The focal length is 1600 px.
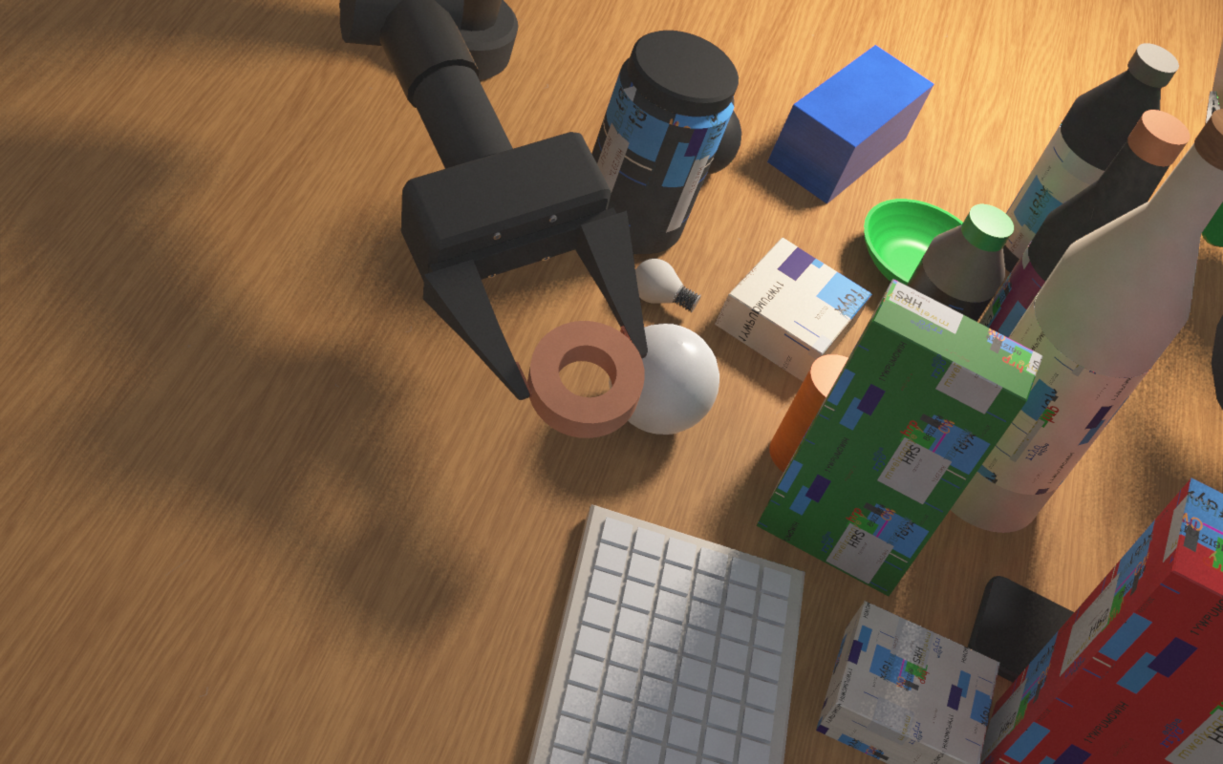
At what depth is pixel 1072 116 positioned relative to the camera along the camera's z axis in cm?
110.2

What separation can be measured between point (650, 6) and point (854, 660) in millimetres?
620

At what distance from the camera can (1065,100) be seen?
1.35 m

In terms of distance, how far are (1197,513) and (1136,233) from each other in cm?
18.0

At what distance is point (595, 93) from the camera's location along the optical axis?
118.8cm

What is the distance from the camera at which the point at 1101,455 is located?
3.532 feet

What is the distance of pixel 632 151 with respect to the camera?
1.02 meters

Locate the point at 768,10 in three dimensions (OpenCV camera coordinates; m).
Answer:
(0.130, -0.306, 1.323)

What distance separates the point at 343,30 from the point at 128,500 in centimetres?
32.3

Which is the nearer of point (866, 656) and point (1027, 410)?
point (866, 656)

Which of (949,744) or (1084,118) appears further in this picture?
(1084,118)

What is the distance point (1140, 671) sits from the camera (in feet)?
2.50

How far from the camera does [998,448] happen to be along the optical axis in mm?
958

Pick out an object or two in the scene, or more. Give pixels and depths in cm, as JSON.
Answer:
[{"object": "box", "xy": [792, 308], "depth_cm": 104.4}, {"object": "block", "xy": [849, 123], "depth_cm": 115.1}]

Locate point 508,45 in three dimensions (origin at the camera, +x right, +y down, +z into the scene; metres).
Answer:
(-0.074, -0.242, 1.151)

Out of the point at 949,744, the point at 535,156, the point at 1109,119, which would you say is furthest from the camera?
the point at 1109,119

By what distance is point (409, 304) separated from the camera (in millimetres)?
997

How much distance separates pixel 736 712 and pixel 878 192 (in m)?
0.50
